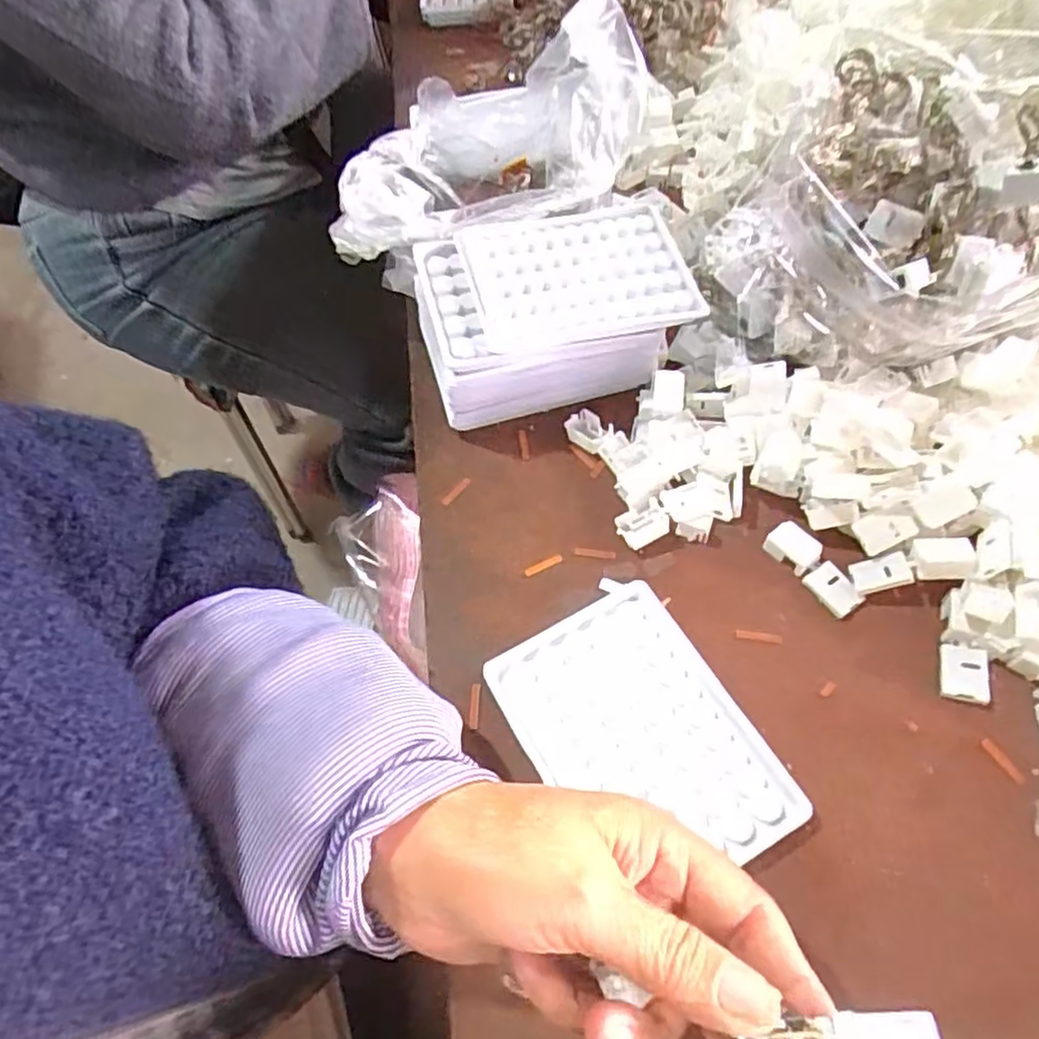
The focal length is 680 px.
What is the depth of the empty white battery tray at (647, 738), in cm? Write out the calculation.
Edges: (560, 620), (745, 865)
Physical size ≈ 14.4 cm
Apparent size = √((745 − 560)² + (865 − 620)²) = 307 px
Distance = focal length × physical size ÷ apparent size = 680 × 14.4 ÷ 307 = 31.9 cm
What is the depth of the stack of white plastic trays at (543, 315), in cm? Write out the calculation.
Edges: (422, 341), (690, 272)
Physical size ≈ 16.9 cm
Apparent size = √((690 − 422)² + (341 − 272)²) = 277 px
Distance = focal length × physical size ÷ apparent size = 680 × 16.9 ÷ 277 = 41.5 cm
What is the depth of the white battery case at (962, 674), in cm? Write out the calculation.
Edges: (964, 645), (964, 702)
Physical size ≈ 2.8 cm
Apparent size = 702 − 645 = 57 px
Distance = focal length × physical size ÷ apparent size = 680 × 2.8 ÷ 57 = 33.4 cm
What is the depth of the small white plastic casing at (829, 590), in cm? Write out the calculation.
Edges: (813, 568), (854, 611)
Physical size ≈ 3.1 cm
Apparent size = √((854 − 813)² + (611 − 568)²) = 59 px
Distance = focal length × physical size ÷ apparent size = 680 × 3.1 ÷ 59 = 35.7 cm
